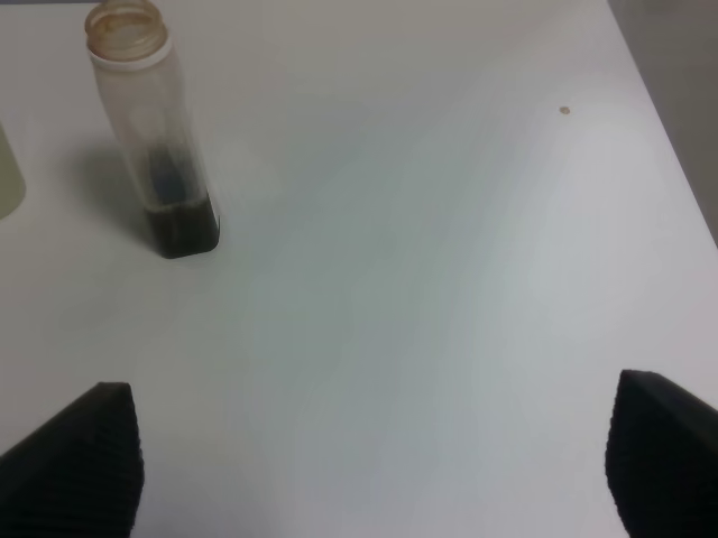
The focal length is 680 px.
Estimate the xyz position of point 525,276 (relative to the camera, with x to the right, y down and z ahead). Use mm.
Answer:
(92, 4, 384)

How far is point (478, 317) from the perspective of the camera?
14.38 inches

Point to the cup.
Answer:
(6, 173)

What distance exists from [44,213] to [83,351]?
0.319ft

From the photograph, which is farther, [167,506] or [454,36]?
[454,36]

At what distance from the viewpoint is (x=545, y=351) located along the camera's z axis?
0.36 metres

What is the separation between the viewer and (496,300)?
37.3cm

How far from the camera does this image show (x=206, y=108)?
0.45m

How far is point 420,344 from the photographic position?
352mm

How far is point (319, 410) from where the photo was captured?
326mm

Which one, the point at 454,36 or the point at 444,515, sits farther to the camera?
the point at 454,36

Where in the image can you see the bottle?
(158,135)

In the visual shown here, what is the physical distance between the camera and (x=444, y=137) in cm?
45.1

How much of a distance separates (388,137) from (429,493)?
0.23m

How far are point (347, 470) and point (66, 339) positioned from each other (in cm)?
15.3

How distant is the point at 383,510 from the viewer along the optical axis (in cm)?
29.9

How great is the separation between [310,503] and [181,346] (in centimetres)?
10.2

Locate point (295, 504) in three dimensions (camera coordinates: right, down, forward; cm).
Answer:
(-2.8, 10.2, 29.8)
